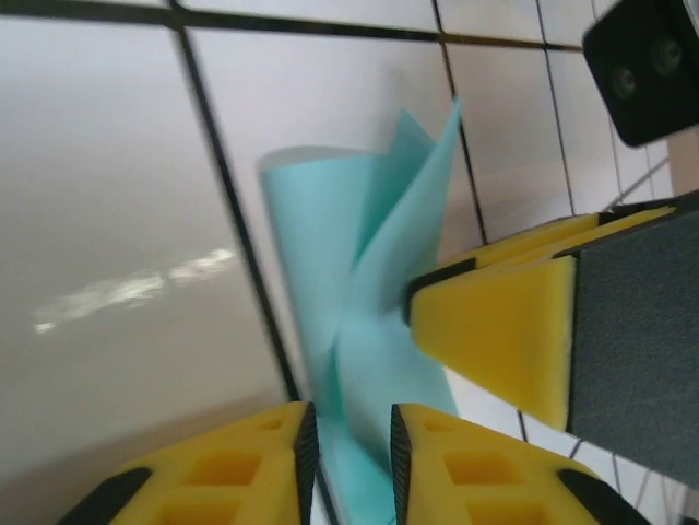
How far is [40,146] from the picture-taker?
0.069 m

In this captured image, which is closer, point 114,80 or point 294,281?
point 114,80

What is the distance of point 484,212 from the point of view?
167 millimetres

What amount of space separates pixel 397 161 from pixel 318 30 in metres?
0.042

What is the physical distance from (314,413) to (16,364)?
0.055 m

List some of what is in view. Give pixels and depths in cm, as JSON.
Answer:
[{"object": "paper", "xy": [329, 231], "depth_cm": 11.1}]

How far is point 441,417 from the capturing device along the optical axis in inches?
3.21

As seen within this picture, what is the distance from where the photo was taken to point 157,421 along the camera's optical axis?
8.0 centimetres

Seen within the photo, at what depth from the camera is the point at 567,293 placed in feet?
0.273

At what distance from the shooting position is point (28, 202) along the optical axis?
6.8 cm

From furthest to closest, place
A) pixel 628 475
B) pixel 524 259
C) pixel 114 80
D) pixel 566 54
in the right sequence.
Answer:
pixel 628 475, pixel 566 54, pixel 524 259, pixel 114 80

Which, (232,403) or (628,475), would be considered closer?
(232,403)

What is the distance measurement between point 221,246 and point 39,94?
0.129 feet

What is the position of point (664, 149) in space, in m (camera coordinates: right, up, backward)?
(0.312, 0.114, -0.421)

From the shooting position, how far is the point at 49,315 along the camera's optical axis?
0.226ft

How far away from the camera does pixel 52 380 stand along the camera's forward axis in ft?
0.225

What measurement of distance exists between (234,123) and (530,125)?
0.158m

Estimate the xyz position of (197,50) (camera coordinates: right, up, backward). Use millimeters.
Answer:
(-31, 44, -88)
